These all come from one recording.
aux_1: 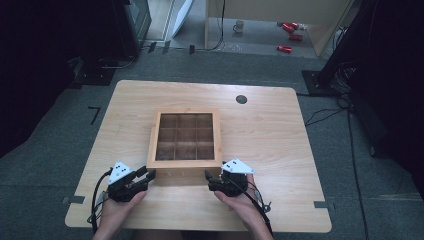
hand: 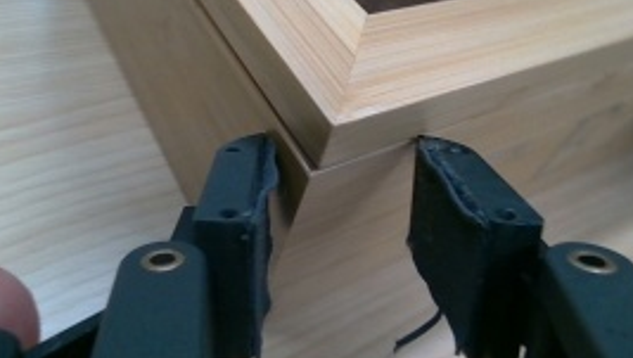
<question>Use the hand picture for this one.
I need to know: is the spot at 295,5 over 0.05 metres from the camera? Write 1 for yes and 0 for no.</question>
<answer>1</answer>
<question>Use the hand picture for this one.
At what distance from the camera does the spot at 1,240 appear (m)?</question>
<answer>0.144</answer>
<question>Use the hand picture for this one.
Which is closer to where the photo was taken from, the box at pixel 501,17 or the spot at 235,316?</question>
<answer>spot at 235,316</answer>
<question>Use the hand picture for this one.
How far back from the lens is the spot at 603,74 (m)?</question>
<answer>0.139</answer>
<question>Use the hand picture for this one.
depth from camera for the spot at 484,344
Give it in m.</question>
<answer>0.079</answer>
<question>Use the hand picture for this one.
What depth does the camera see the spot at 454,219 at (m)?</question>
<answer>0.080</answer>
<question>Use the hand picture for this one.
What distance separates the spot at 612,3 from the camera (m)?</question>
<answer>0.137</answer>
